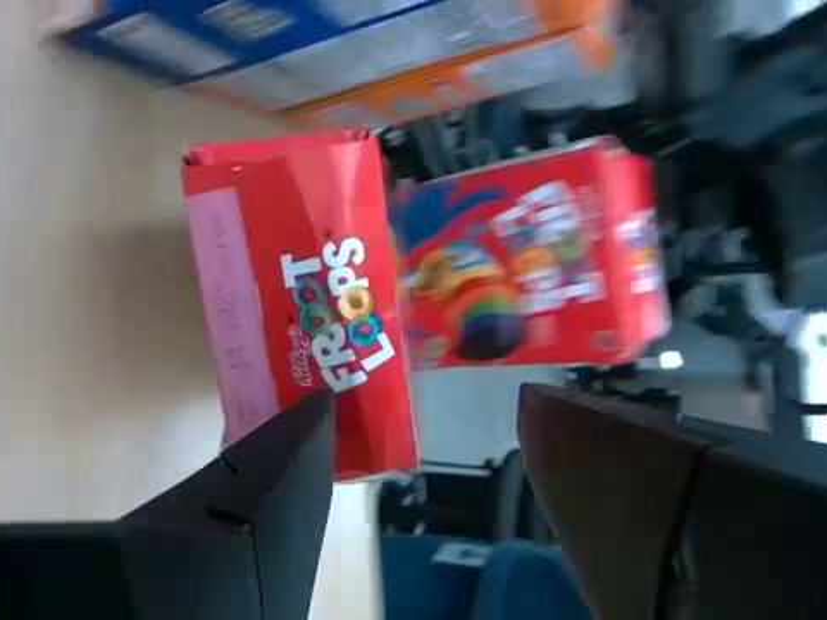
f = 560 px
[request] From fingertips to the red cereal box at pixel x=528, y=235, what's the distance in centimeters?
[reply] About 10.4cm from the red cereal box at pixel x=528, y=235.
